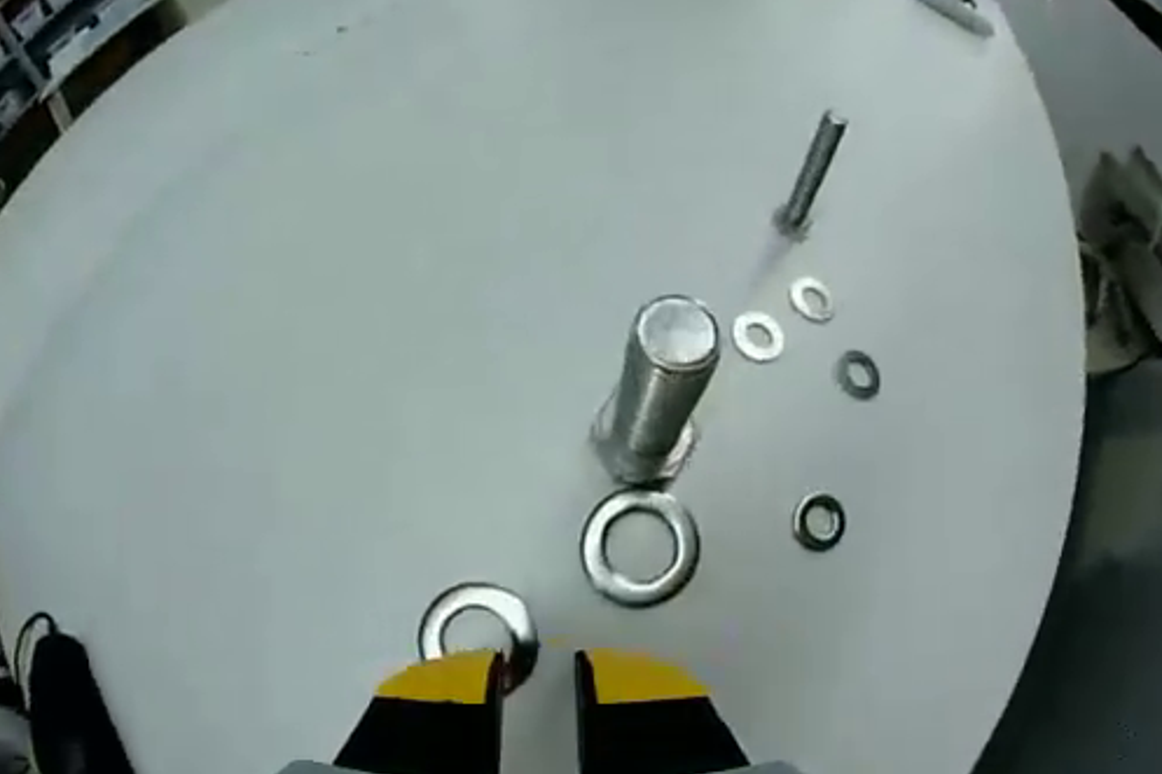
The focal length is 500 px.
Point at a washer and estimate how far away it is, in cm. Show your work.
Location: (632, 592)
Endpoints: (639, 492), (639, 606)
Span in the image = 606 - 492 = 114 px
Actual span ≈ 3.5 cm
Distance from the camera = focal length * actual span / span in the image = 500 * 3.5 / 114 = 15.4 cm
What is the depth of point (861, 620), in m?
0.129
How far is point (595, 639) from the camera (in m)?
0.137
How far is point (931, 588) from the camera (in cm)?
12.8
